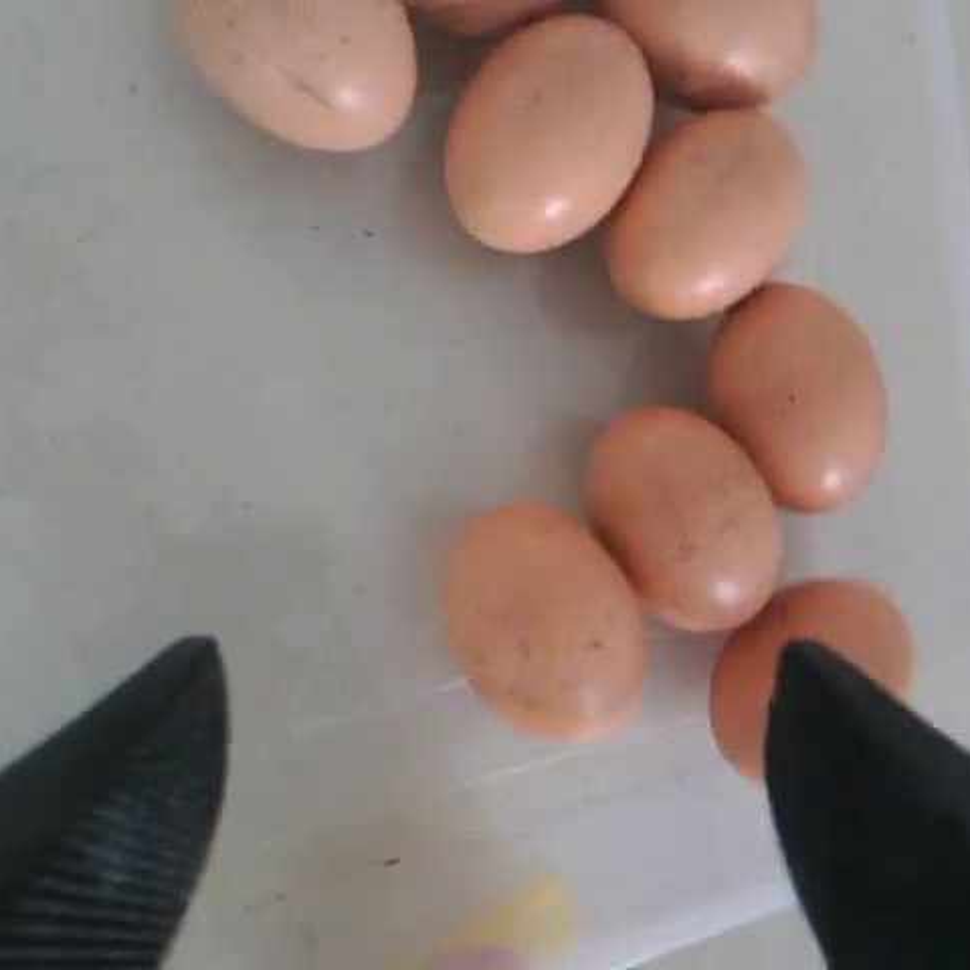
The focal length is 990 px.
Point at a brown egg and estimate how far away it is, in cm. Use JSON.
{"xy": [546, 635], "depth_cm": 20.9}
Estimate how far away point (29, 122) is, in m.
0.22
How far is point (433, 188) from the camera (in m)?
0.25
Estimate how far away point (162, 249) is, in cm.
22.5
